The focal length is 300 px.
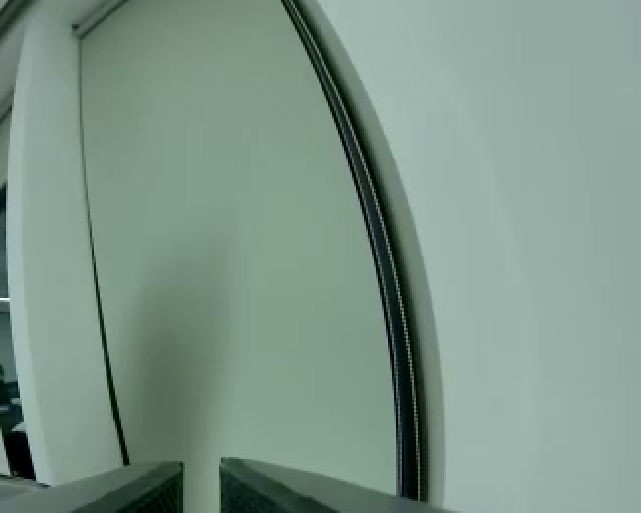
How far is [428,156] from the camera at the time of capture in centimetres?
38.6

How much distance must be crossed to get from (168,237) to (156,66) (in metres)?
0.57

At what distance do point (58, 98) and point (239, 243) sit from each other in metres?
0.85

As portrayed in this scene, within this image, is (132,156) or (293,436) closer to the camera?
(293,436)

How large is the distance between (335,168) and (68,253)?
2.371 ft

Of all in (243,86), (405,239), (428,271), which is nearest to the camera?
(428,271)

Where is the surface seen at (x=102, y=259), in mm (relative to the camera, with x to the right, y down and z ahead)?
(-606, -14, 709)

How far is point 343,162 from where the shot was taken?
630 mm

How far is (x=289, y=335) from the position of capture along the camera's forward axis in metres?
0.57

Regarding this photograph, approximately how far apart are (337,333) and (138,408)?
56.1cm

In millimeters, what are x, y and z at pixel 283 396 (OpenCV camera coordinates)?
(-59, 269, 549)

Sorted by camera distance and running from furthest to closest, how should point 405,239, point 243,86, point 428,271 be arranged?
1. point 243,86
2. point 405,239
3. point 428,271

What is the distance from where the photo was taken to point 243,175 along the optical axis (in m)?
0.67

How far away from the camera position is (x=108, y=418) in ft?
2.00

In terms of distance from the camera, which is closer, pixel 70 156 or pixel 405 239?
pixel 405 239

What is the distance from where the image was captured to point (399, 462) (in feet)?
1.46

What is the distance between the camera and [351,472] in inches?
19.84

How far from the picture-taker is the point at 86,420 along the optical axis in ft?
1.77

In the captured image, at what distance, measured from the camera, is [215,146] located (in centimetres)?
69.6

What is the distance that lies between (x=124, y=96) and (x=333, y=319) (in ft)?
2.98

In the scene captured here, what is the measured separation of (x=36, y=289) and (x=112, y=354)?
0.28 m

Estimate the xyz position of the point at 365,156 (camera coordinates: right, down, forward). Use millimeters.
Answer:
(85, -180, 574)

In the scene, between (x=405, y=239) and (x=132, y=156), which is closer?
(x=405, y=239)
